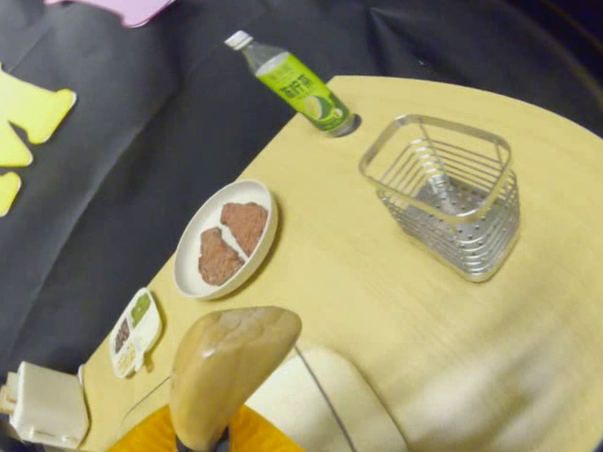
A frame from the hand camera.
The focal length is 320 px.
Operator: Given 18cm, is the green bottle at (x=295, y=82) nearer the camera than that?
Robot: no
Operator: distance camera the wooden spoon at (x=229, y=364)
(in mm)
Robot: 73
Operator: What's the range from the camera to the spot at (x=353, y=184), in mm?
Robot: 383
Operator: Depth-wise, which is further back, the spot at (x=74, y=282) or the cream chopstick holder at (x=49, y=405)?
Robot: spot at (x=74, y=282)
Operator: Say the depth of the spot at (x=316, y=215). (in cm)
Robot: 39.0
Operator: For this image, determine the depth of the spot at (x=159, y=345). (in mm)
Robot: 424
